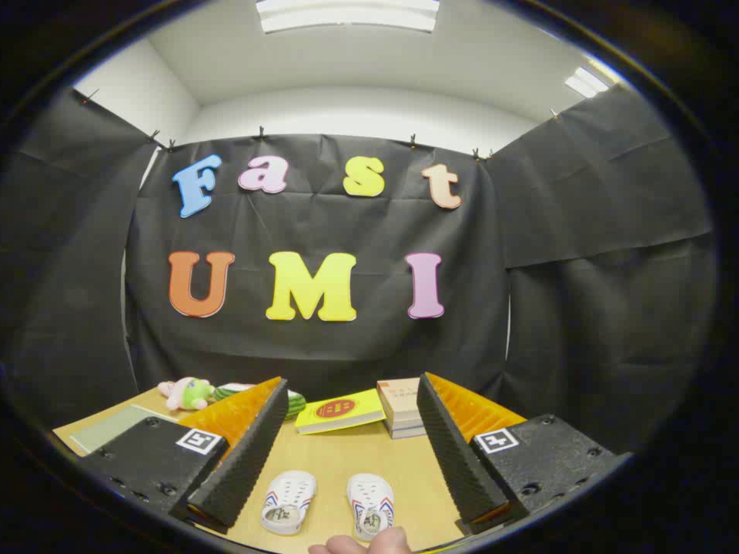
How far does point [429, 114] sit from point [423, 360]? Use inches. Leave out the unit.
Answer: 74.3
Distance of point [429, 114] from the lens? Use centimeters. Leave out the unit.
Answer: 148.0
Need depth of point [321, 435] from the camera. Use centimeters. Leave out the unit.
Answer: 59.0
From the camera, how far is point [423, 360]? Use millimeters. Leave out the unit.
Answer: 1032
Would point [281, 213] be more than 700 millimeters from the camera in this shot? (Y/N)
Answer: Y.
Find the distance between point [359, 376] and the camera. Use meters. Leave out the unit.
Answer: 0.962
